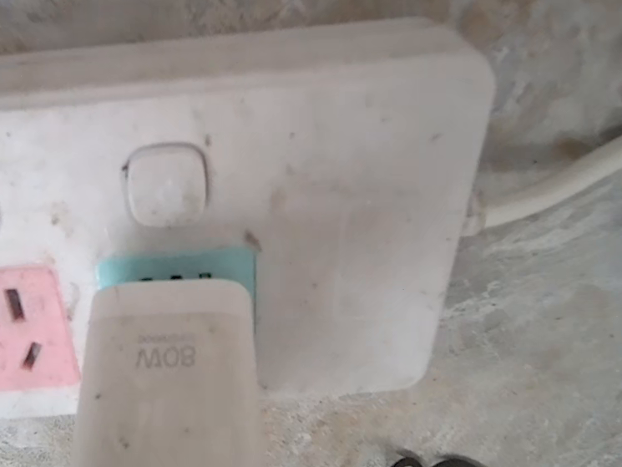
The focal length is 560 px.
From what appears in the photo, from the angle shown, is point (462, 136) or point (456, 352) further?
point (456, 352)

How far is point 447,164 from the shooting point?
0.391 feet

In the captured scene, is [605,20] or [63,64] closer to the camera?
[63,64]

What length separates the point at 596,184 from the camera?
17.2cm

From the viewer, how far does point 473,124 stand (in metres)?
0.12

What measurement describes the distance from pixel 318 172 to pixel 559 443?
168mm

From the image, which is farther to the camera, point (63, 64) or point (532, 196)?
point (532, 196)

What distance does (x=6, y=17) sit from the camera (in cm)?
11.2

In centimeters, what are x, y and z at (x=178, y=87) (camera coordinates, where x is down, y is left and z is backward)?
(-2.4, 2.4, -9.9)

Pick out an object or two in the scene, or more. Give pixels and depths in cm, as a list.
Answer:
- colourful power strip (359, 252): 12.4 cm
- white adapter (169, 443): 8.1 cm

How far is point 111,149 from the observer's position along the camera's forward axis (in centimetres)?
9.9

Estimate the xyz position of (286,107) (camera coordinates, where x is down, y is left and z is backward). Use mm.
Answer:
(-21, 6, -105)

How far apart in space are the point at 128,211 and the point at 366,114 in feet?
0.16

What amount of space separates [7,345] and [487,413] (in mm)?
164

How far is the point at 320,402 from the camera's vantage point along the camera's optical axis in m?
0.19

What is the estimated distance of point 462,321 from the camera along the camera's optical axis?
7.36 inches

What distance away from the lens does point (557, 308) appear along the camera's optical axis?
7.57 inches

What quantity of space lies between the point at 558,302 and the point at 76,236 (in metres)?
0.15
